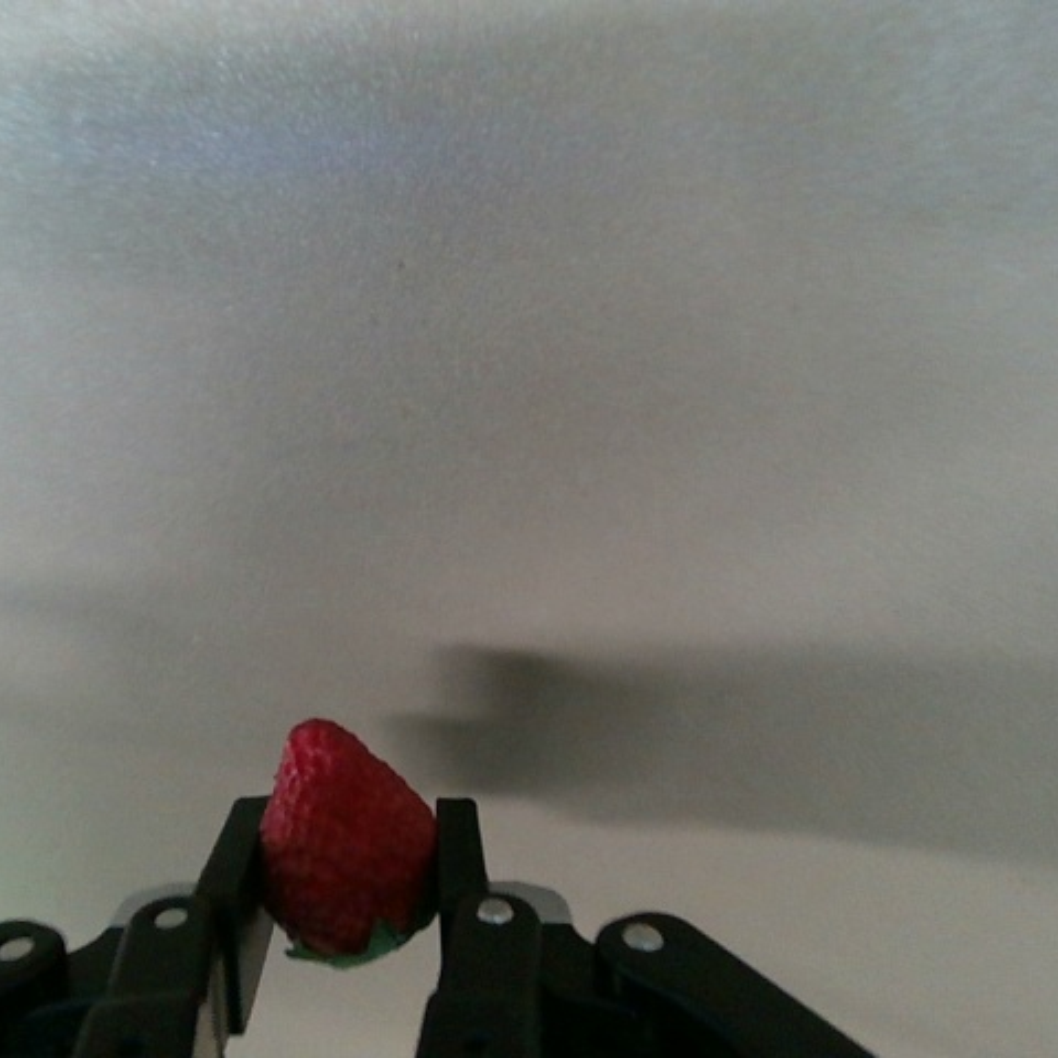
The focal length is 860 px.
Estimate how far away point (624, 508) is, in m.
0.141
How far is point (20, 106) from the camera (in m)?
0.138
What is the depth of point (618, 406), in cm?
13.3
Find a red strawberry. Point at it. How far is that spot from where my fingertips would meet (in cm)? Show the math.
Where the fingertips would meet: pixel (355, 842), depth ≈ 16.4 cm
Red strawberry: pixel (344, 832), depth ≈ 14.0 cm
Ahead = object depth - fingertip depth = 14.0 - 16.4 = -2.4 cm
Right of the fingertips ≈ 0.0 cm
Down from the fingertips ≈ -1.0 cm
Distance = sqrt(ahead^2 + right^2 + down^2) = sqrt((-2.4)^2 + 0.0^2 + (-1.0)^2) = 2.6 cm
